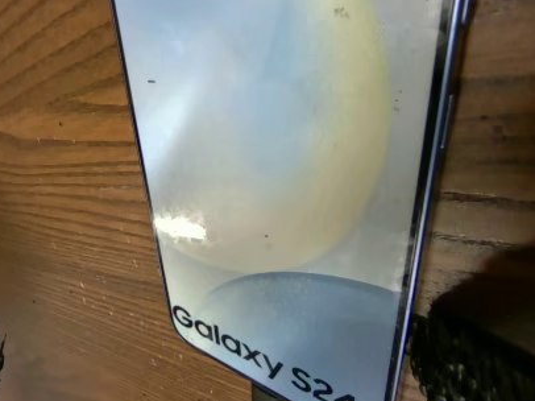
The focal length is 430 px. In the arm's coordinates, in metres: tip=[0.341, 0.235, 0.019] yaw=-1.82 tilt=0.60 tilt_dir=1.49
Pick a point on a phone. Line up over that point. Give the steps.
Phone: pixel (291, 32)
Spot straight below the gripper: (265, 272)
Error right in the image ~ 0.002 m
Error up in the image ~ 0.060 m
Image right, in the arm's axes = (cos(yaw), sin(yaw)) = (cos(-1.82), sin(-1.82)) = (-0.247, -0.969)
Image up, in the arm's axes = (-sin(yaw), cos(yaw)) = (0.969, -0.247)
Move = error right * image right + error up * image up = 0.002 * (-0.247, -0.969) + 0.060 * (0.969, -0.247) = (0.058, -0.017) m
New position = tip + move = (0.341, 0.235) + (0.058, -0.017) = (0.399, 0.218) m
Length of the move = sqrt(0.058**2 + (-0.017)**2) = 0.060 m
Already lined up (within 0.02 m)? 0.060 >= 0.02, so no
